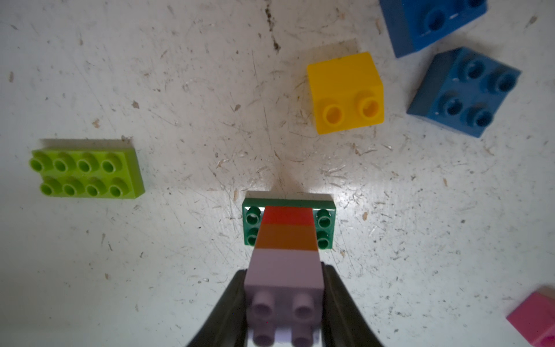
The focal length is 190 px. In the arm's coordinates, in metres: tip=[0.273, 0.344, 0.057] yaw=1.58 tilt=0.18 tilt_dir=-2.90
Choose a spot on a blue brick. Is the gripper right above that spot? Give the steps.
Blue brick: at (467, 84)
Where the gripper would land: (283, 280)
Offset right in the image: about 0.092 m
Offset up in the image: about 0.087 m
Image right, in the arm's axes = (cos(yaw), sin(yaw)) = (cos(1.58), sin(1.58)) = (-0.009, 1.000)
Image up, in the arm's axes = (-sin(yaw), cos(yaw)) = (-1.000, -0.009)
Move = offset right * image right + offset up * image up = 0.092 * (-0.009, 1.000) + 0.087 * (-1.000, -0.009) = (-0.088, 0.091) m
Target = tip + move = (0.273, 0.344) + (-0.088, 0.091) = (0.185, 0.435) m
Length of the move = sqrt((-0.088)^2 + 0.091^2) = 0.127 m
Lined up (within 0.02 m)? 0.127 >= 0.02, so no
